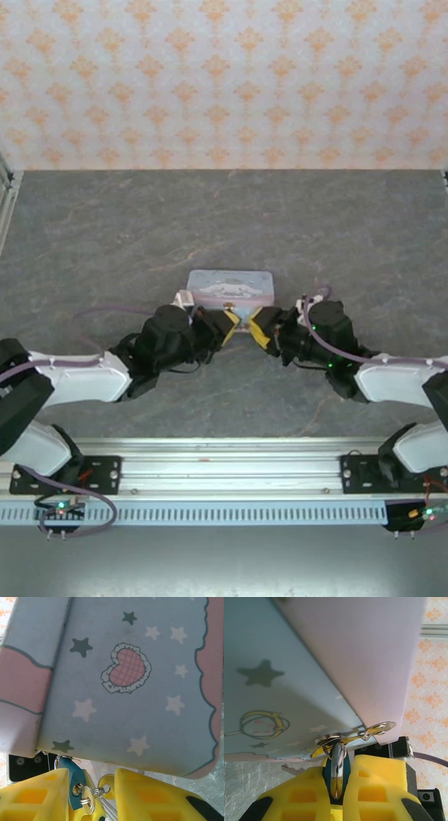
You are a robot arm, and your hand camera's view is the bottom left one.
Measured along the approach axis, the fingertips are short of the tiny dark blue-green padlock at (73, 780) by 12 mm.
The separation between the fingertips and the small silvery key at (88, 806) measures 35 mm.
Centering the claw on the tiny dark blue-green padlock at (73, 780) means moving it 12 mm left and 16 mm down.
